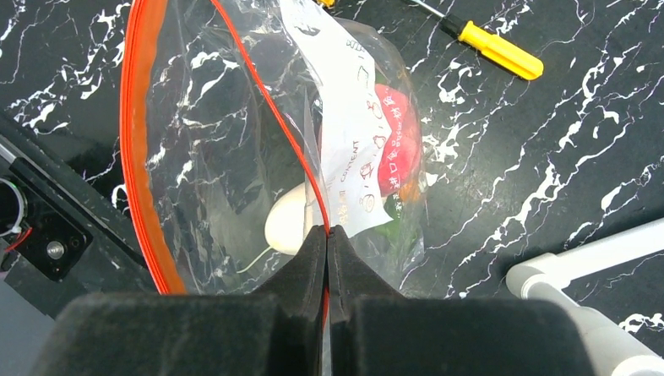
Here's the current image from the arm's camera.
<question>Who's farther from the camera here, the spot at pixel column 448, row 34 or the spot at pixel column 61, row 289?</question>
<answer>The spot at pixel column 61, row 289.</answer>
<question>Report the depth value at the yellow-handled screwdriver seen at column 489, row 48. Use cm.</question>
<answer>33.3 cm.</answer>
<question>Between the spot at pixel column 21, row 36 and the spot at pixel column 627, row 249, what's closest to the camera?</question>
<answer>The spot at pixel column 627, row 249.</answer>
<question>What's the range from the camera to the spot at pixel column 410, row 287 in cm?</question>
<answer>37.4 cm.</answer>
<question>the camera and the spot at pixel column 552, row 234 more than 60 cm apart?</question>
<answer>No.</answer>
<question>Estimate the real-world distance between the yellow-handled screwdriver seen at column 489, row 48 and the spot at pixel column 448, row 34. Use cm.</question>
<answer>4.2 cm.</answer>
<question>Estimate the true distance between the spot at pixel column 21, row 36 and the spot at pixel column 61, row 289. Use cm.</question>
<answer>28.4 cm.</answer>
